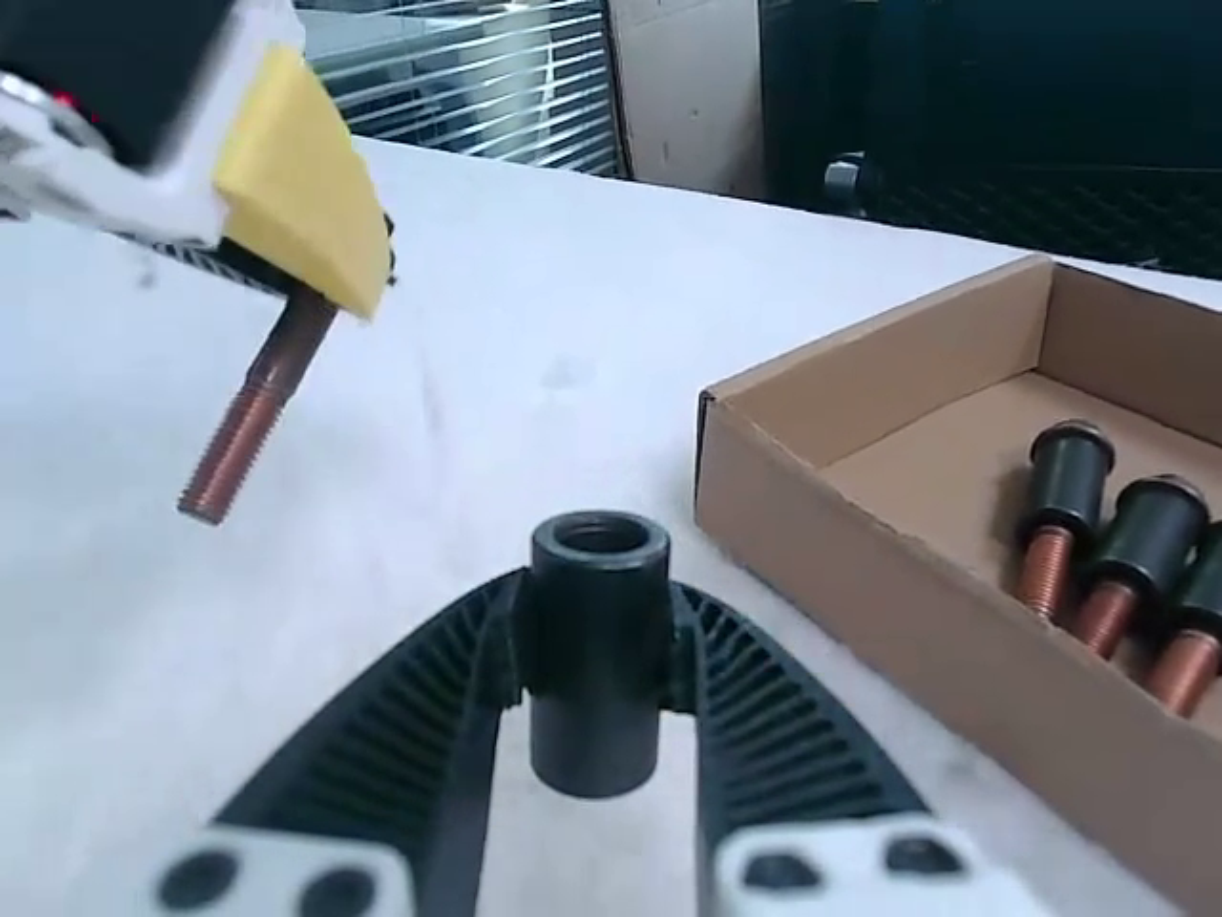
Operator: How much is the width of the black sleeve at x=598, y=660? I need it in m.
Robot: 0.022
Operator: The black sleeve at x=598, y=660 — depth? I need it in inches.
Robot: 4.7
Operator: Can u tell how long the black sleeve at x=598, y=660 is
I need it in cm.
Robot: 4.2
